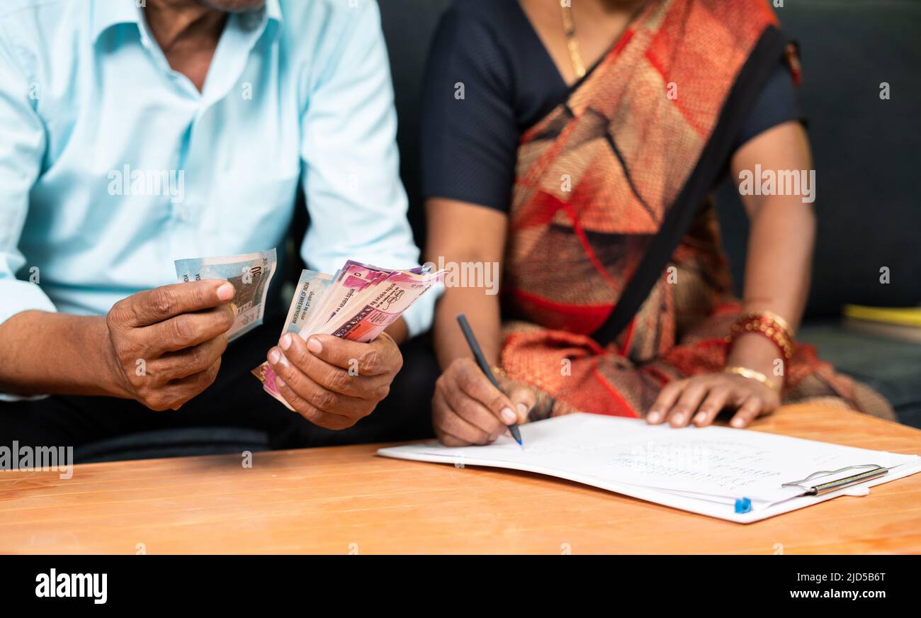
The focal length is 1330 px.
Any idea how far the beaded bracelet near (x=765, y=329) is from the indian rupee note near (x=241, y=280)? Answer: 71 cm
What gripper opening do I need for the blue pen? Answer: 1 cm
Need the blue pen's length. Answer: 15 cm
